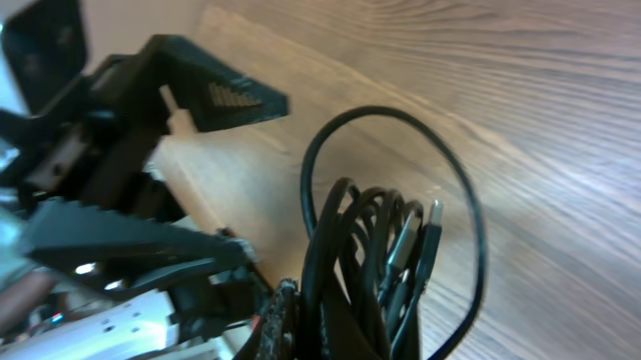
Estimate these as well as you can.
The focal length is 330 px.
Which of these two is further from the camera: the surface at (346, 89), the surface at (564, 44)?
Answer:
the surface at (346, 89)
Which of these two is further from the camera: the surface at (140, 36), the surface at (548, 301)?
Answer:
the surface at (140, 36)
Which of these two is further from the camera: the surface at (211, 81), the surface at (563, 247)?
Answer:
the surface at (563, 247)
